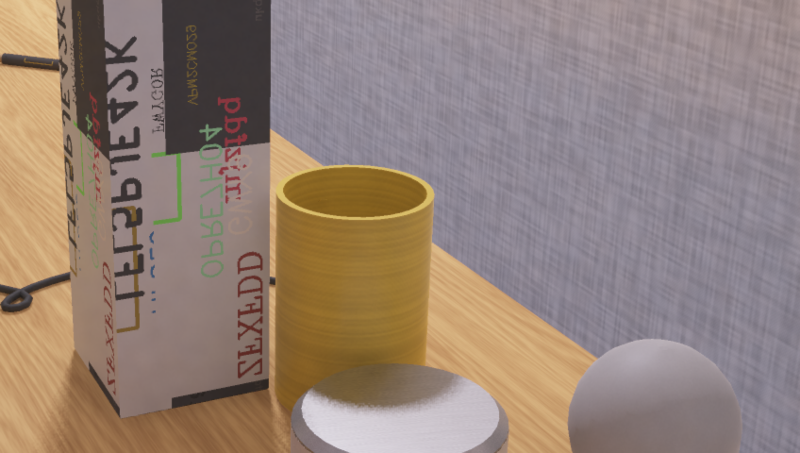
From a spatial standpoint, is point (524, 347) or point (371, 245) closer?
point (371, 245)

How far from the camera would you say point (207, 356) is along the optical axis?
23.62 inches

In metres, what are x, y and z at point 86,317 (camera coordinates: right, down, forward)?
(-0.141, 0.041, 0.620)

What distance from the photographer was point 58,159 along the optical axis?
0.898 metres

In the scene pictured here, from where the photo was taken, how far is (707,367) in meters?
0.522

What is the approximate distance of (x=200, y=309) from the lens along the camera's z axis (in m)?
0.590

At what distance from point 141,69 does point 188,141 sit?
0.121ft

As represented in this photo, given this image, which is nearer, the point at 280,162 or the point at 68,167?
the point at 68,167

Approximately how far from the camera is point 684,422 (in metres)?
0.505

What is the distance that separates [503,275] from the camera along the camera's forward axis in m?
1.153

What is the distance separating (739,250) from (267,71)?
17.05 inches

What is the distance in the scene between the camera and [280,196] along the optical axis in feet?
1.904

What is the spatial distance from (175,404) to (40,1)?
807mm

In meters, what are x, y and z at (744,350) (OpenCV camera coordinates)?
(0.225, 0.081, 0.902)

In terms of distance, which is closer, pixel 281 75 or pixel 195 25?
pixel 195 25

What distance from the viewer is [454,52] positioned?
1170mm

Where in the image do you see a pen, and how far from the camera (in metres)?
(29, 61), 1.092 metres

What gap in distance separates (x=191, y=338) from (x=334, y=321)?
65 mm
